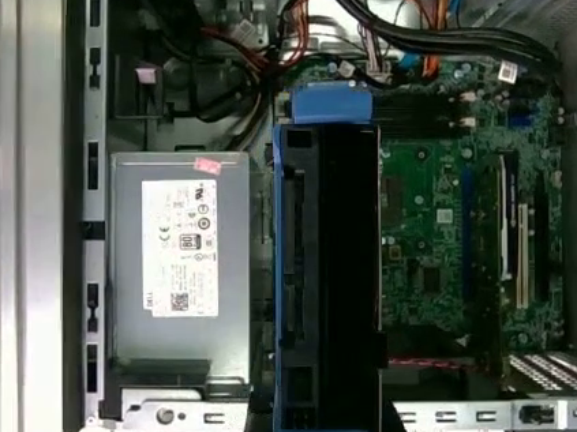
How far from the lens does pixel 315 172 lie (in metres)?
0.125

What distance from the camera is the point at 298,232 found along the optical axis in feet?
0.410

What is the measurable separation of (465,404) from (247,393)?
0.392 ft

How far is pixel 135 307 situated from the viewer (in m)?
0.308

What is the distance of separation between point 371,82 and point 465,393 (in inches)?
9.61

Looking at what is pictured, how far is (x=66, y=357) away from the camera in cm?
29.5

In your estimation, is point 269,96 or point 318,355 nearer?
point 318,355

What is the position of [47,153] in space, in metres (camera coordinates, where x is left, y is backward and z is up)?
(0.208, -0.464, 0.054)

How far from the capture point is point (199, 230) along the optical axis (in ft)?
1.012

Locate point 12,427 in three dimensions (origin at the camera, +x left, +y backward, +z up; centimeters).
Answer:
(23.7, -46.9, -18.1)

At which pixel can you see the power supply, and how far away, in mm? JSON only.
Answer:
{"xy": [179, 342], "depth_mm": 309}

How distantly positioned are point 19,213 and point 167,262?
0.747 ft

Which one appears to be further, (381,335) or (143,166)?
(143,166)

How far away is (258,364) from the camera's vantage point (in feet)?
1.035

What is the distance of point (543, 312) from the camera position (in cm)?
44.9

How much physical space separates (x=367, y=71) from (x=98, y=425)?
1.019 ft

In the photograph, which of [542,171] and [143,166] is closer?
[143,166]

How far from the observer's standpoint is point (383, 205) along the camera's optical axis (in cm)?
44.7
